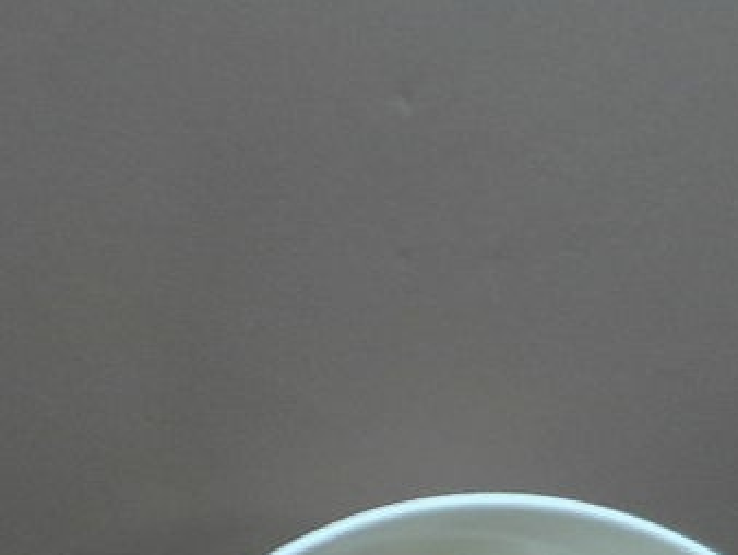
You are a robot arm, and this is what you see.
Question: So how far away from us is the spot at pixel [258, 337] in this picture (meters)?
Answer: 0.183 m.

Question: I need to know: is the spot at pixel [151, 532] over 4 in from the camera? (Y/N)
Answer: Y.

